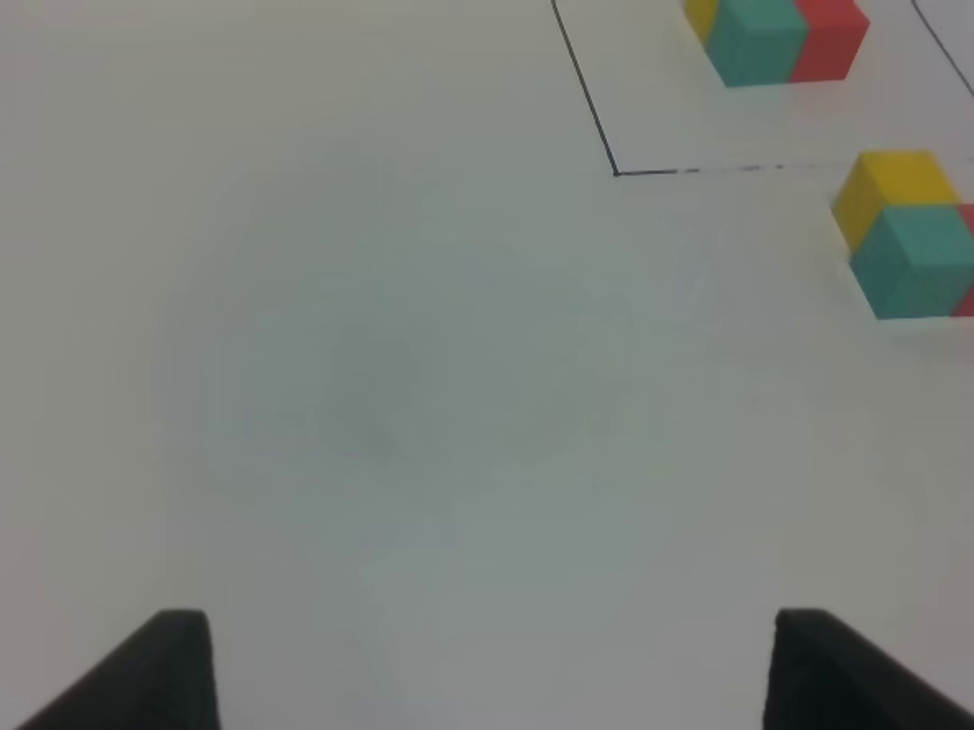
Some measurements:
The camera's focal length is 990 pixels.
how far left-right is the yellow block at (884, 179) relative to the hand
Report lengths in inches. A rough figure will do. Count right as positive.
8
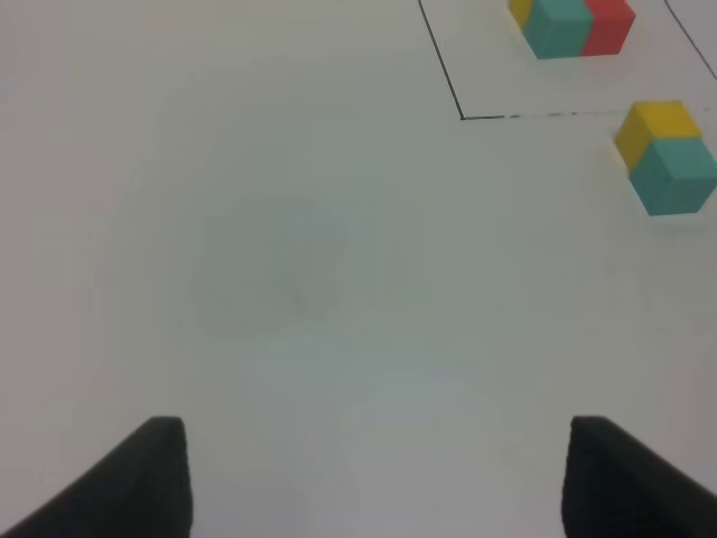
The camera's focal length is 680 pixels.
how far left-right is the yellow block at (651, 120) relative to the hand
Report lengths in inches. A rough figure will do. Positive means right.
8
